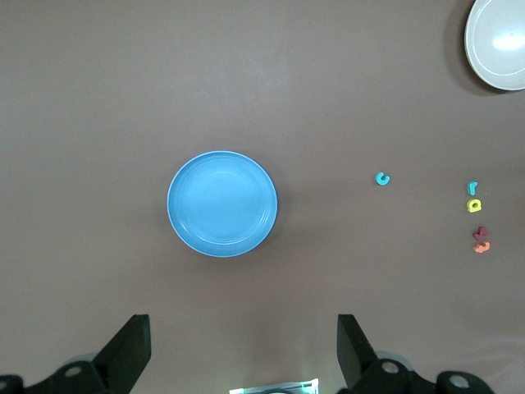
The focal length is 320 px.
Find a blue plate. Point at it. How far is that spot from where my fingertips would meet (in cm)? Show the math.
Where the fingertips would meet: pixel (245, 320), depth ≈ 16.4 cm
Blue plate: pixel (221, 193), depth ≈ 59.3 cm
Forward = object depth - fingertip depth = 59.3 - 16.4 = 42.9 cm
Right of the fingertips ≈ -7.0 cm
Down from the fingertips ≈ -7.6 cm
Straight-line distance = √(forward² + right² + down²) = √(42.9² + (-7.0)² + (-7.6)²) = 44.1 cm
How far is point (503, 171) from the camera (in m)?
0.619
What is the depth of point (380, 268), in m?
0.651
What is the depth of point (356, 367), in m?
0.118
